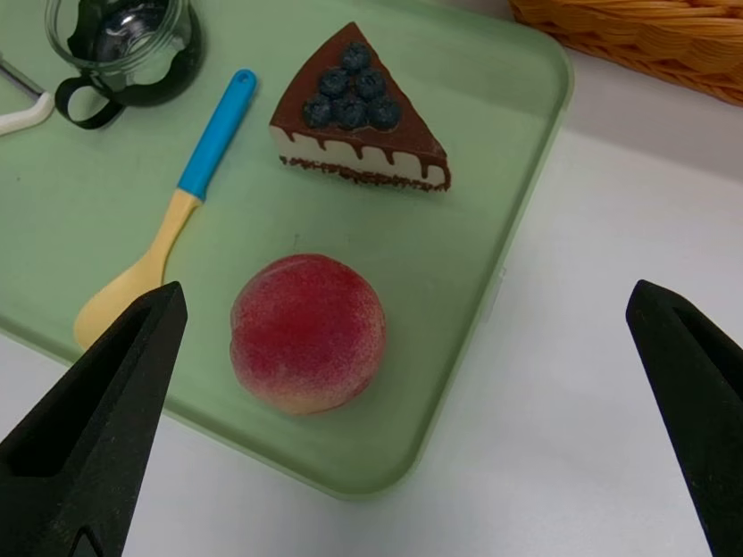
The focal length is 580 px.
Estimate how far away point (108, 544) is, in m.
0.083
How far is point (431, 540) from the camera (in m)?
0.282
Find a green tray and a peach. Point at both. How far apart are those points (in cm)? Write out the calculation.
Green tray: pixel (42, 221), depth ~ 34.7 cm
Peach: pixel (308, 320), depth ~ 23.8 cm
Difference across the image ~ 18.0 cm
Depth difference = 34.7 - 23.8 = 10.9 cm
Distance = sqrt(difference across the image**2 + depth difference**2) = sqrt(18.0**2 + 10.9**2) = 21.0 cm
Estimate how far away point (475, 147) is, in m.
0.315
